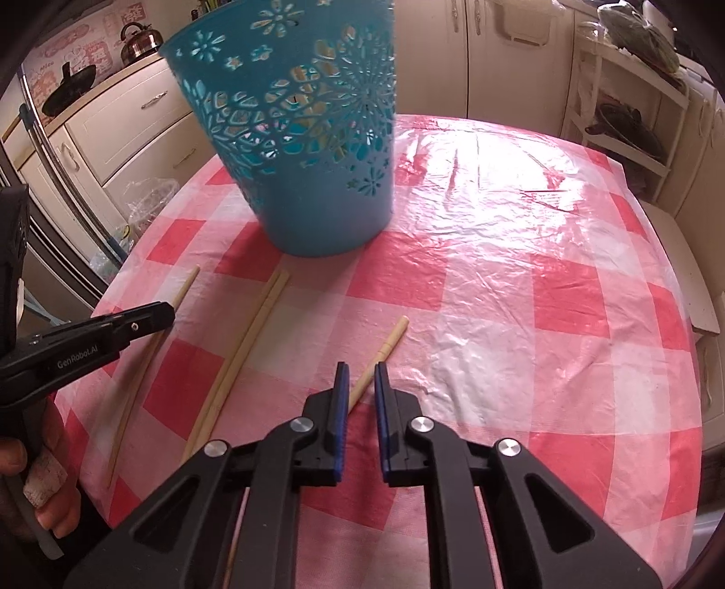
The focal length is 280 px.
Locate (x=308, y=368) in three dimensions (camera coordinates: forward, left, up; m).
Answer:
(0.141, 0.028, -0.034)

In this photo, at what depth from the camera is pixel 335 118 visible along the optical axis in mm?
104

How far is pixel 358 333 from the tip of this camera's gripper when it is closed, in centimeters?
2.8

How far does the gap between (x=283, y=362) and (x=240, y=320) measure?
0.044 m

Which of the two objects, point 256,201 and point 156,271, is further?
point 156,271

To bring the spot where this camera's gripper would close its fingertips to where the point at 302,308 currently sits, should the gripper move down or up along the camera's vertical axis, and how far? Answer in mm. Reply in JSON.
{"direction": "up", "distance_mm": 33}

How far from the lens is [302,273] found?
0.177m

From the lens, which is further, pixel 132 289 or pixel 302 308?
pixel 132 289

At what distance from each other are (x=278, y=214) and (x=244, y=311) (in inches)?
2.54

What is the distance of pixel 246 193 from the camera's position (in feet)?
0.479

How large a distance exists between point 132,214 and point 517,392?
1.132 meters

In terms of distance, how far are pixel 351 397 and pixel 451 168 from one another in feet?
0.682

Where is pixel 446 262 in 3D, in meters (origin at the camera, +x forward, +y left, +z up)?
(0.166, -0.051, 0.025)

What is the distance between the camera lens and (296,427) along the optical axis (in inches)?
2.97

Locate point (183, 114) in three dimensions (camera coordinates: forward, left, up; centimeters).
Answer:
(82.4, 79.1, 83.2)

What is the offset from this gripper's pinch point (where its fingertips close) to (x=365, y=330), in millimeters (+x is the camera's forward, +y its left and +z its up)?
(19, 0, 22)

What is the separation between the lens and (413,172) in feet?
0.733

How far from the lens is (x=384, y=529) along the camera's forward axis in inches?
3.60

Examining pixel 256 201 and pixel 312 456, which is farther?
pixel 256 201

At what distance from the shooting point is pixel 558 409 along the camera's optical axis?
105 mm

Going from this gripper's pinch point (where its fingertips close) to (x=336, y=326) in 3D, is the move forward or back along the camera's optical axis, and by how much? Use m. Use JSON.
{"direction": "forward", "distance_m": 0.023}

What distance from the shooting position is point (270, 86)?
0.267 feet

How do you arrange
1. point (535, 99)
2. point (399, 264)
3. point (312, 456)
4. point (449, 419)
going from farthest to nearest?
point (535, 99), point (399, 264), point (449, 419), point (312, 456)

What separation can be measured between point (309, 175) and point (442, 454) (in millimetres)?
129

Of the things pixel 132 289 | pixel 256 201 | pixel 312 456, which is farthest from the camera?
pixel 132 289

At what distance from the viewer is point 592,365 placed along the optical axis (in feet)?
0.367
